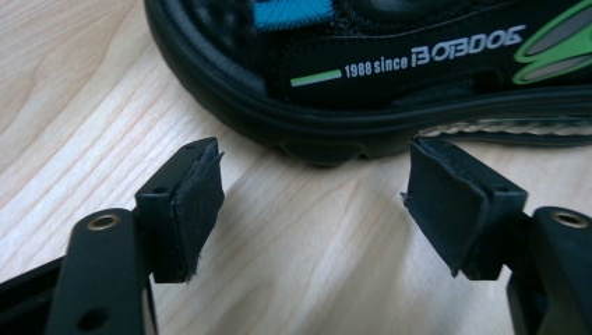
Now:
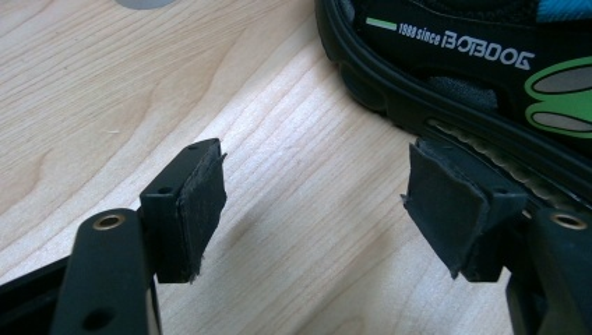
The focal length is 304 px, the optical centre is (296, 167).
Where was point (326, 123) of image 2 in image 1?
hidden
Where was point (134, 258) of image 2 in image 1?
on the gripper
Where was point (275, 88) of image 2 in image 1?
hidden
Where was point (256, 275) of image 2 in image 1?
hidden
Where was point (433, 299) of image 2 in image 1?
[348, 256]
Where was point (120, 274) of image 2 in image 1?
on the gripper
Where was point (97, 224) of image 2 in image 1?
on the gripper
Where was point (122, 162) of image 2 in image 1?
[3, 149]
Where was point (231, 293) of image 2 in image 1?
hidden
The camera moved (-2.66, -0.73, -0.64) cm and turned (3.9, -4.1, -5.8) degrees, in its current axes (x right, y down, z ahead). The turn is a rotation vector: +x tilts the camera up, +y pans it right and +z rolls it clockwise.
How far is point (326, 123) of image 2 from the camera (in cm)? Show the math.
Same point in image 1: hidden, so can't triangulate
Estimated depth ≈ 13.6 cm
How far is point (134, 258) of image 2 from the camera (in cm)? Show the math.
Same point in image 1: it moves with the camera, so can't triangulate
Estimated depth ≈ 5.7 cm
